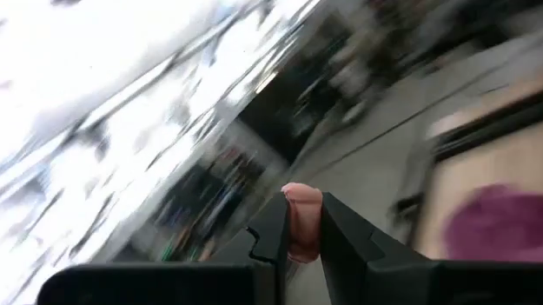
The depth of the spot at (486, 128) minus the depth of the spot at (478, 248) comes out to 18 cm.
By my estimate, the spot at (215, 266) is 4 cm from the camera.
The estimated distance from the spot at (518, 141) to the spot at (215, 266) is 64 cm.
